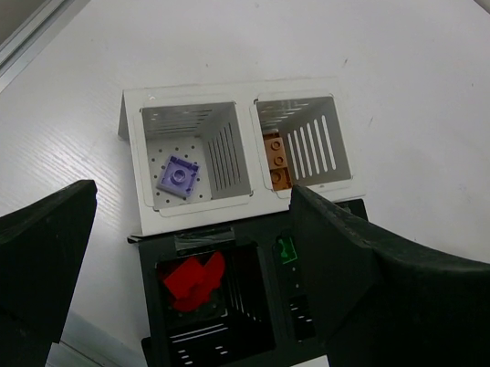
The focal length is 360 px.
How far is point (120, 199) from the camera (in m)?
0.371
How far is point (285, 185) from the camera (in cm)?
38.1
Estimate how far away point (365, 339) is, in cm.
7.9
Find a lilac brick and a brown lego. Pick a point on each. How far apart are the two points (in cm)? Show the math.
Lilac brick: at (178, 179), depth ≈ 35.7 cm
Brown lego: at (273, 141), depth ≈ 36.5 cm
Offset across the image ≈ 10.3 cm
Depth offset = 36.5 - 35.7 = 0.8 cm
Total distance = √(offset across the image² + depth offset²) = √(10.3² + 0.8²) = 10.3 cm
